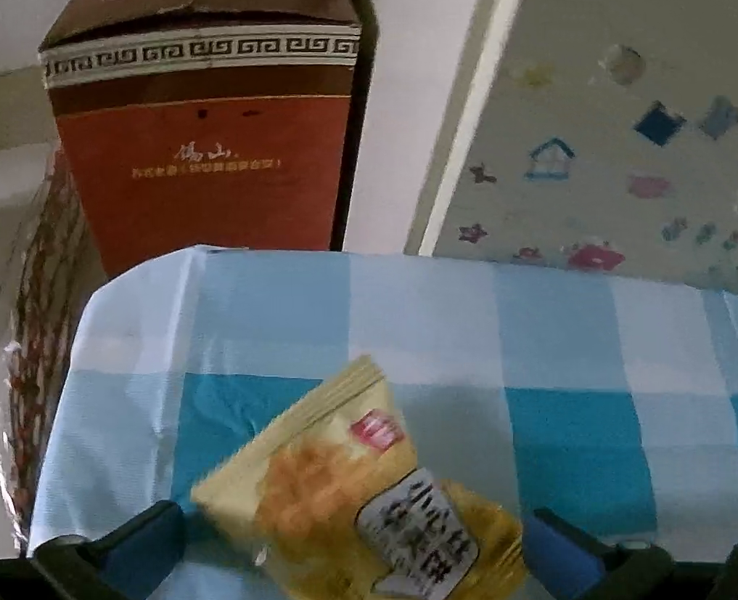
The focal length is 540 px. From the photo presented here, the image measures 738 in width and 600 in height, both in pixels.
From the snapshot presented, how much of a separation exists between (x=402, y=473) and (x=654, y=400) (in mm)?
114

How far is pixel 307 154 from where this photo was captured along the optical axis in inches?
15.02

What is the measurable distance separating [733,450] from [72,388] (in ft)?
0.826

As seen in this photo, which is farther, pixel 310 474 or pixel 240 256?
pixel 240 256

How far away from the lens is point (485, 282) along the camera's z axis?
20.5cm

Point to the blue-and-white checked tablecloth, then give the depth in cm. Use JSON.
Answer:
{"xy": [589, 337], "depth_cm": 19.8}

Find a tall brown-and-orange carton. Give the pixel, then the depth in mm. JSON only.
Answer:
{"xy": [205, 104], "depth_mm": 331}

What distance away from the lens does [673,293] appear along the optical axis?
0.220 metres

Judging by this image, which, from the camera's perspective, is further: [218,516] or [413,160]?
[413,160]

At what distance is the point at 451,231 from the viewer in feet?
0.666

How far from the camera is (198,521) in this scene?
139mm

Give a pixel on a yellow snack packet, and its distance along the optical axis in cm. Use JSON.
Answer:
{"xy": [371, 519], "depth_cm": 13.1}

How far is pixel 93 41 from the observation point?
27.5 centimetres

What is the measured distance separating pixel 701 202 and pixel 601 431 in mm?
103

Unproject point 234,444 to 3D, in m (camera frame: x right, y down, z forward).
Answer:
(-0.041, 0.043, 0.156)

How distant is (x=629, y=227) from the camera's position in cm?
20.1

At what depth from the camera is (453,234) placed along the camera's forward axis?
8.07 inches

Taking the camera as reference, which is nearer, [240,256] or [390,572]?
[390,572]

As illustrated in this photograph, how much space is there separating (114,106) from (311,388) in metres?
0.262

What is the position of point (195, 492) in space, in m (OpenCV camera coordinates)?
(-0.050, 0.054, 0.143)
